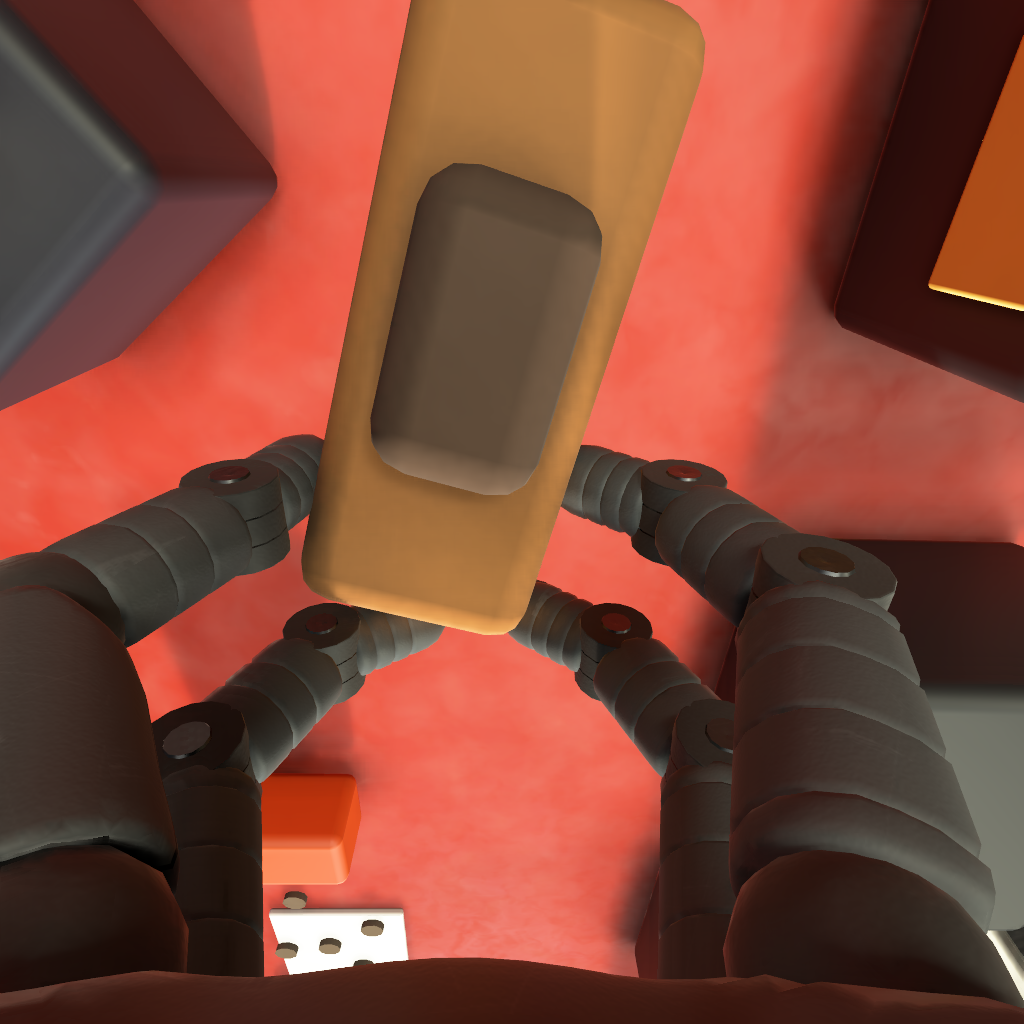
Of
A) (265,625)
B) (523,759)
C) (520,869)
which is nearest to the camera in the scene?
(265,625)

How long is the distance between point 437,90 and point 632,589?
341mm

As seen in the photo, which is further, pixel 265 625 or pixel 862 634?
pixel 265 625

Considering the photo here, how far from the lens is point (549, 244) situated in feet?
0.269

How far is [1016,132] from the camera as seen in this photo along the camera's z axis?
18.6 centimetres

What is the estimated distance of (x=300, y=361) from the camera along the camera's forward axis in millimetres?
309

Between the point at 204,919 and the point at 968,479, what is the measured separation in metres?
0.438

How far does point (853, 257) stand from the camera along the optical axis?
27.6 centimetres

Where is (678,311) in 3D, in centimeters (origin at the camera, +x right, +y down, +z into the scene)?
(8.9, -10.7, 30.0)

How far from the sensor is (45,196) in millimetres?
164

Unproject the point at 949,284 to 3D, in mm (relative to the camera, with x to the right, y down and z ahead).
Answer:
(164, -86, 212)

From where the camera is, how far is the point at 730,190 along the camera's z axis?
0.272 meters

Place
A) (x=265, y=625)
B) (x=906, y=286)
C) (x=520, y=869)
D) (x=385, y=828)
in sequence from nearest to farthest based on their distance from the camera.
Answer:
(x=906, y=286), (x=265, y=625), (x=385, y=828), (x=520, y=869)

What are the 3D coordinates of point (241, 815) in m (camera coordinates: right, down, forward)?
(-0.041, 0.046, 0.085)

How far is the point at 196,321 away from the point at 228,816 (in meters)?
0.287

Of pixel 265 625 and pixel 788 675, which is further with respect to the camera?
pixel 265 625

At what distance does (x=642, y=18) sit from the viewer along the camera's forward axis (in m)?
0.088

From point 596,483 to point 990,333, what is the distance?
18.3 cm

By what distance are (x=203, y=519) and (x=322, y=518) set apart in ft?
0.079

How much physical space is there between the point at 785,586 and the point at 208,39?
1.032ft

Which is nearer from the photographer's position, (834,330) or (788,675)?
(788,675)

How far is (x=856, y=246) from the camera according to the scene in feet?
0.900

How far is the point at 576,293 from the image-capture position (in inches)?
3.39
